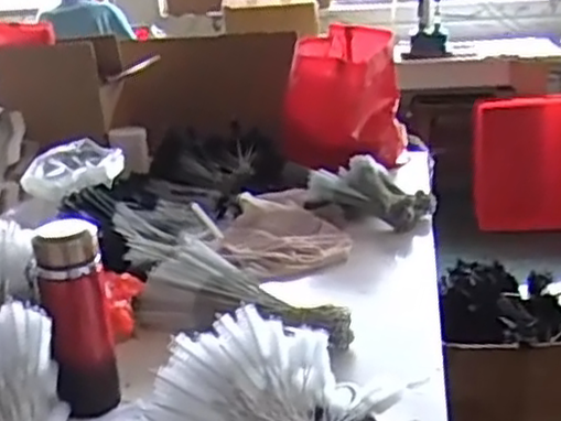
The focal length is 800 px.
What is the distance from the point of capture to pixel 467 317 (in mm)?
1515

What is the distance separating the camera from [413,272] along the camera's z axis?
4.003 ft

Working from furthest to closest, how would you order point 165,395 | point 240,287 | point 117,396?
point 240,287 > point 117,396 > point 165,395

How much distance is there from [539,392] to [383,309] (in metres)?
0.47

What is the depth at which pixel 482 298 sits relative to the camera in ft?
5.18

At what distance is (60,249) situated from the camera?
831mm

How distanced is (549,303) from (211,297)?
873 mm

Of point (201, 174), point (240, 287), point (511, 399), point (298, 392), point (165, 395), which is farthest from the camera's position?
point (201, 174)

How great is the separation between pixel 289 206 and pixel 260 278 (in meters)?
0.23

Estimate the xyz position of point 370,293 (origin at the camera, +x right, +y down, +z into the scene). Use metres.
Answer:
(0.131, 0.121, 1.155)

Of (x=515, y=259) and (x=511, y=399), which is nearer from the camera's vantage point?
(x=511, y=399)

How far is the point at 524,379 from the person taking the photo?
140.9 centimetres

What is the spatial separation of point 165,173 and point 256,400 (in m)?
0.99

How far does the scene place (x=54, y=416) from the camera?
2.761ft

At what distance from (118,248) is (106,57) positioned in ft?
2.35

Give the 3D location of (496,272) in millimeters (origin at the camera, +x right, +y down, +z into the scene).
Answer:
(452, 130, 1664)

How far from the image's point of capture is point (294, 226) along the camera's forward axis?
4.380 feet

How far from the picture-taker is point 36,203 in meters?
1.27

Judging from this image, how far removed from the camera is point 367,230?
1350 millimetres

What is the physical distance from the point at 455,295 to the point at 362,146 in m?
0.36

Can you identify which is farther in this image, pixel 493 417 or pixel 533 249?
pixel 533 249

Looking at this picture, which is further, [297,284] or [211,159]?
[211,159]

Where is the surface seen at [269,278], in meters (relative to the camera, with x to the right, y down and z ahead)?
(-0.016, 0.102, 1.196)
